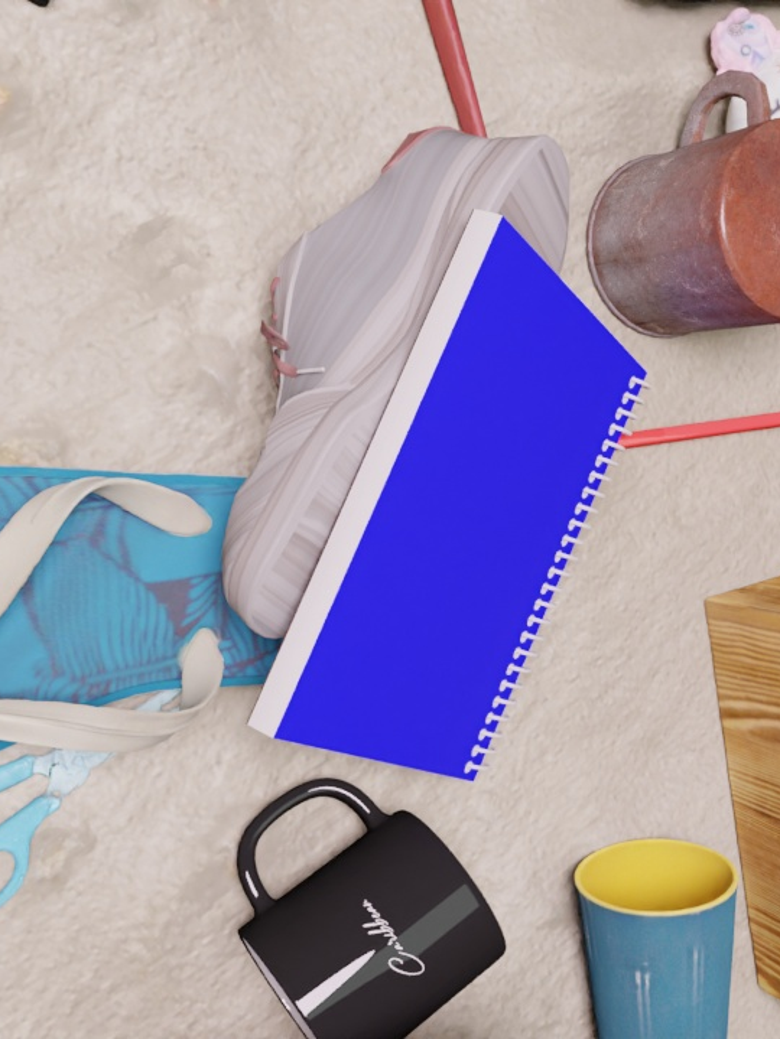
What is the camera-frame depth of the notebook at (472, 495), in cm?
55.9
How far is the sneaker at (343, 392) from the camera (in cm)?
54.4
